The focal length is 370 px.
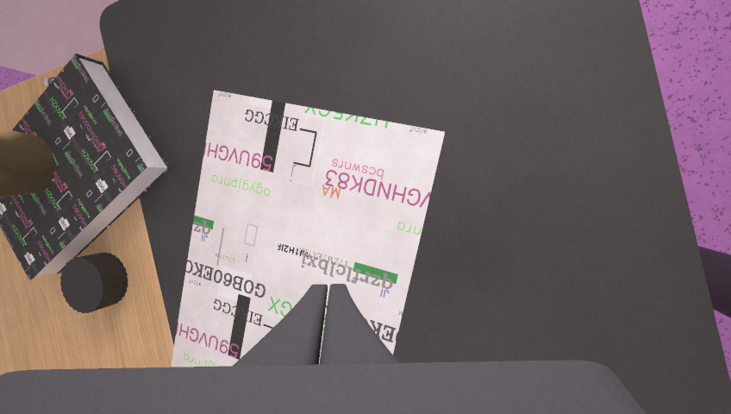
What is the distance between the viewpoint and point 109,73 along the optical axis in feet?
1.19

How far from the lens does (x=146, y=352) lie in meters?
0.37

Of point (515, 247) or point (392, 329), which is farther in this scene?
point (392, 329)

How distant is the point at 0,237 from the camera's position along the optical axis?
1.390ft

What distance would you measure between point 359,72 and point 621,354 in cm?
28.1

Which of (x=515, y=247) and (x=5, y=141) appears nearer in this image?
(x=515, y=247)

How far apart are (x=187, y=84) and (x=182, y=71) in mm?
13

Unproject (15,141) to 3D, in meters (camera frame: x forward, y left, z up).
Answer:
(0.327, 0.310, 0.058)

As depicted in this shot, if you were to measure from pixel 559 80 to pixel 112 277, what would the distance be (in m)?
0.42

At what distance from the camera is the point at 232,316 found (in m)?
0.34

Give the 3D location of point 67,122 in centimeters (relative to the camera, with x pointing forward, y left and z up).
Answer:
(34.8, 28.1, 7.9)

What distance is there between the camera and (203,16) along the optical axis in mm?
331

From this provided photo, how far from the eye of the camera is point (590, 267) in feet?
0.84

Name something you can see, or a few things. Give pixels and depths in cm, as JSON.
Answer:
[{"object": "book", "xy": [85, 167], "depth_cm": 34.5}, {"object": "cap", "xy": [93, 282], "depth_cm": 35.2}]

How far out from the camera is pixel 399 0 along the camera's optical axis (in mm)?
283

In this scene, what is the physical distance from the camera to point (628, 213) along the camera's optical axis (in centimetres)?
24.9

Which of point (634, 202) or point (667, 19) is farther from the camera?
point (667, 19)

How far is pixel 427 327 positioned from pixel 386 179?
0.12m
